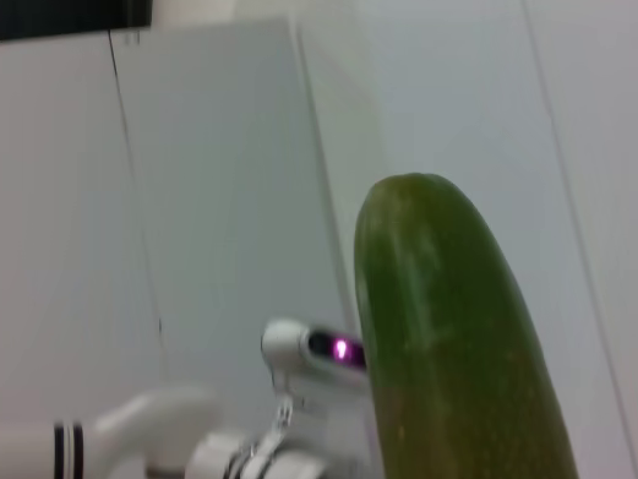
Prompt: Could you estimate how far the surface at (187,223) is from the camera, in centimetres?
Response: around 137.5 centimetres

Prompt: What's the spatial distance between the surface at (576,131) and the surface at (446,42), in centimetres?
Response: around 24.3 centimetres

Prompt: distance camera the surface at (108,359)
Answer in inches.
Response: around 52.5 inches

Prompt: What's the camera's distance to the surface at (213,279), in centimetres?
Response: around 137.6 centimetres

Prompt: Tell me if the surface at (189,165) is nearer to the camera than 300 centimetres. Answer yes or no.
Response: yes

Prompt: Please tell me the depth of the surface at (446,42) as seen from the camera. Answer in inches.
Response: around 33.6 inches

